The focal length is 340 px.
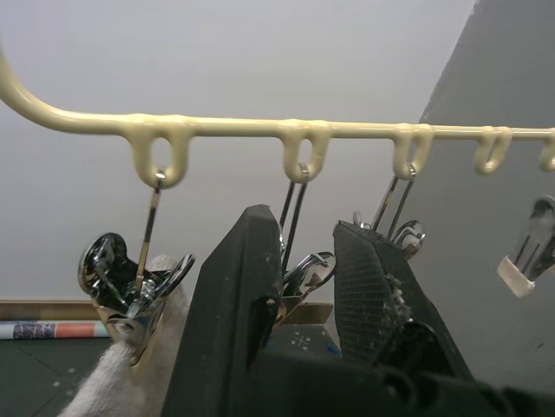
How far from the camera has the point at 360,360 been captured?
2.88 inches

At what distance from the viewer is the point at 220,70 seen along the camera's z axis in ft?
1.94

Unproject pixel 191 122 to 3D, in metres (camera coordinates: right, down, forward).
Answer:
(-0.028, -0.028, 0.111)

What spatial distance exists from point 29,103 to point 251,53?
1.825ft

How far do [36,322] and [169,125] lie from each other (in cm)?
90.2

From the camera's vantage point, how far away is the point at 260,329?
63mm

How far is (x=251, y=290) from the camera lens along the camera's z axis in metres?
0.07

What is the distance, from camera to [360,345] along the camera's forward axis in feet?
0.25

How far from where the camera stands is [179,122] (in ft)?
0.36

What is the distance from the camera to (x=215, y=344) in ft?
0.20

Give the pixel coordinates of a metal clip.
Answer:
(303, 270)

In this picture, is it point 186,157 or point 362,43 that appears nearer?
point 186,157

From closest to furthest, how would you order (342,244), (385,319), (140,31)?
(385,319) < (342,244) < (140,31)

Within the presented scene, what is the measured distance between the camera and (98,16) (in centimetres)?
50.5

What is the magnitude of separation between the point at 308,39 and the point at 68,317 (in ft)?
2.66

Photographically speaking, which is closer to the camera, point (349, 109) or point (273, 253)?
point (273, 253)

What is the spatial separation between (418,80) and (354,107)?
158 millimetres

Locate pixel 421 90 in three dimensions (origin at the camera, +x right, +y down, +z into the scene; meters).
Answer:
(0.317, -0.256, 0.738)
